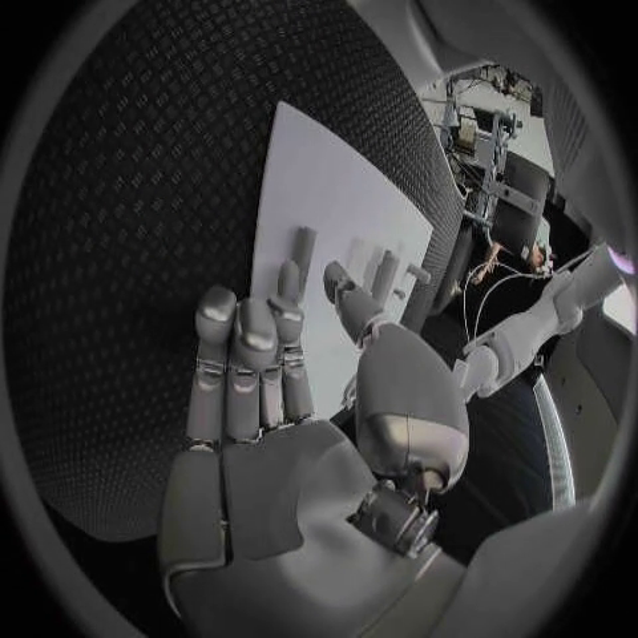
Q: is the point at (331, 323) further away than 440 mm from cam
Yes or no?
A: no
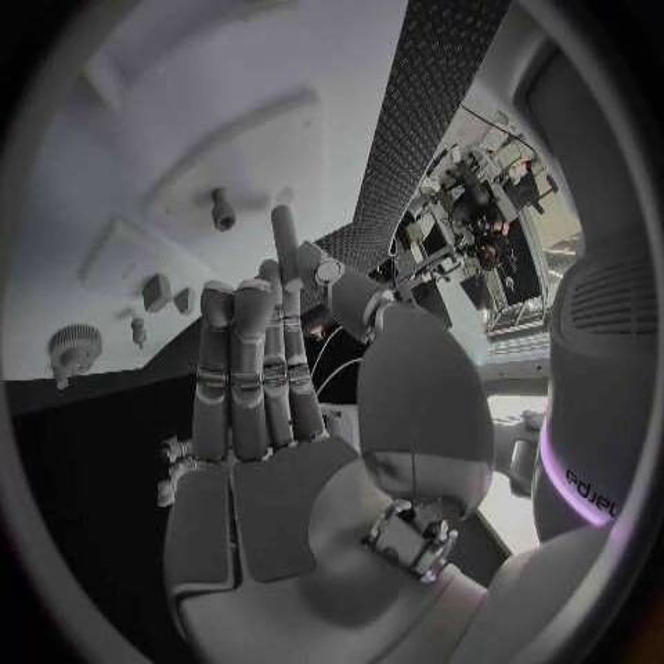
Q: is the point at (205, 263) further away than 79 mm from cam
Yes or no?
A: yes
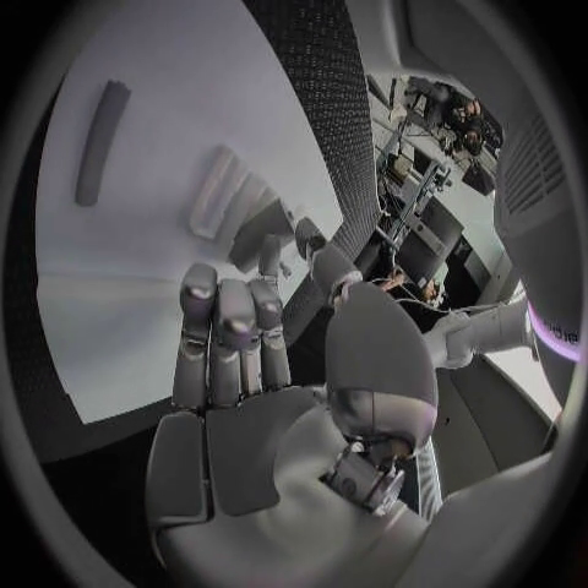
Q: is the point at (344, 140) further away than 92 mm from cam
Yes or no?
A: yes
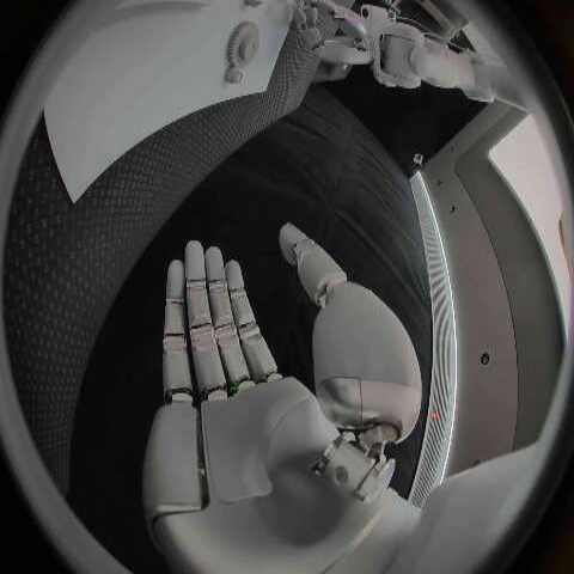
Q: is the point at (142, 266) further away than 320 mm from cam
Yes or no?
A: no
